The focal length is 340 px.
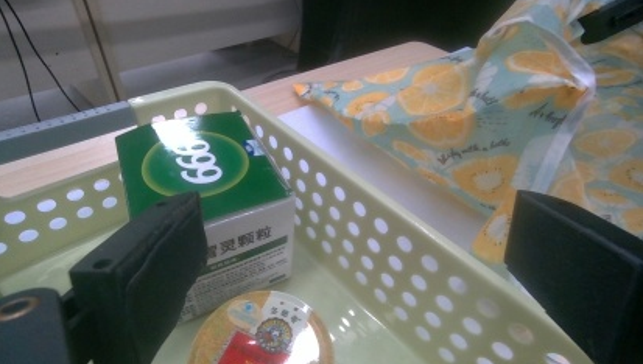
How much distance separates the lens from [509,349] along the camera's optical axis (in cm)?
14.6

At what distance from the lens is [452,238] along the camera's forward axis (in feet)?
0.86

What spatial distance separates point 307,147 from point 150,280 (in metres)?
0.14

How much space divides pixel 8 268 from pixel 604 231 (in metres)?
0.28

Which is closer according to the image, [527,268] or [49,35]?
[527,268]

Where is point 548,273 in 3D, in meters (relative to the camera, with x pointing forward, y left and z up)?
(0.079, -0.054, -0.022)

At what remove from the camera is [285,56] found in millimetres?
1949

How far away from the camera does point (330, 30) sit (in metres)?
1.44

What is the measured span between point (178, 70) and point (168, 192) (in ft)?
5.71

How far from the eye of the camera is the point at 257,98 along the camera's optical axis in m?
0.43

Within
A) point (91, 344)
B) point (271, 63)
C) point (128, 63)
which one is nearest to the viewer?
point (91, 344)

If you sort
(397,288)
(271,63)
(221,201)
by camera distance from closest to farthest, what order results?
(221,201) < (397,288) < (271,63)

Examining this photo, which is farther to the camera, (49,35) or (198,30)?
(198,30)

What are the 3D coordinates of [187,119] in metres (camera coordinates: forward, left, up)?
(0.205, 0.081, 0.038)

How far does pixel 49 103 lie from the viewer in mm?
1243

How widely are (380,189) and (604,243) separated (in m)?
0.23

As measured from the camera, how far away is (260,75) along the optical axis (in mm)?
1756

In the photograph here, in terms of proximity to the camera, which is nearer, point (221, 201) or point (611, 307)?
point (611, 307)

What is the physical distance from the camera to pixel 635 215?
0.996ft

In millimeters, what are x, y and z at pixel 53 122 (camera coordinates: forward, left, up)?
(185, 148, 33)

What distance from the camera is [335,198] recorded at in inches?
7.64

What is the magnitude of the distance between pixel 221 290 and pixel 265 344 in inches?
1.64

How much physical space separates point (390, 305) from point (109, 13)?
138.9cm
